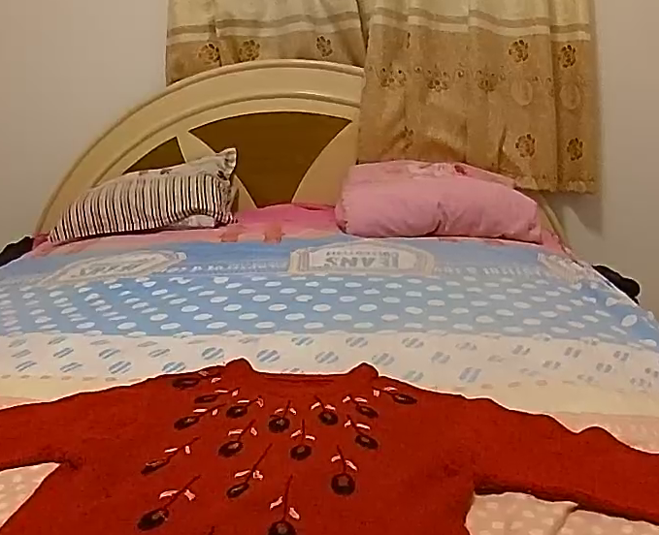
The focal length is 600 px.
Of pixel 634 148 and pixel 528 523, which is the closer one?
pixel 528 523

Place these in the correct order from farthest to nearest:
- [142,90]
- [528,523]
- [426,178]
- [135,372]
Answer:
[142,90], [426,178], [135,372], [528,523]

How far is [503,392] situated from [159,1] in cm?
199.9

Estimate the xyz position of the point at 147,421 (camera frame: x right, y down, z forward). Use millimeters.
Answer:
(-179, 147, 556)

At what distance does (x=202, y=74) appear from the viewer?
2.049 meters

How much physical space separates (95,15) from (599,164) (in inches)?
76.11

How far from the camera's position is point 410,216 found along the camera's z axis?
62.05 inches

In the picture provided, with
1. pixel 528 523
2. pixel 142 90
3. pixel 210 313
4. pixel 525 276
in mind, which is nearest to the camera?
pixel 528 523

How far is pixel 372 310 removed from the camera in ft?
3.072

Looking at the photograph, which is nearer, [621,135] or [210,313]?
[210,313]

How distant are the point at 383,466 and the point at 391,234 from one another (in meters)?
1.141

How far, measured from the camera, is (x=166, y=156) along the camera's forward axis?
2114 mm

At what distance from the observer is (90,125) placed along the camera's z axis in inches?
85.23

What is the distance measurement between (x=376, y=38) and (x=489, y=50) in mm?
381

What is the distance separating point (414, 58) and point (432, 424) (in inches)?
64.64

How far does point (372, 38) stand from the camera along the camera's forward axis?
6.353 feet

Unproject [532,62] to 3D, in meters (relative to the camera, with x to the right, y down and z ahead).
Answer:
(0.689, -0.734, 1.915)

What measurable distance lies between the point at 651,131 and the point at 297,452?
201.8 cm

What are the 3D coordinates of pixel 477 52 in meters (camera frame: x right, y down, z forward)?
(0.496, -0.749, 1.922)

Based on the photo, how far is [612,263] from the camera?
6.748 feet

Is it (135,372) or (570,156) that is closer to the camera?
(135,372)

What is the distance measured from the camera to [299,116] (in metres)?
2.039

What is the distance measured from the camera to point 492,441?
0.505 metres
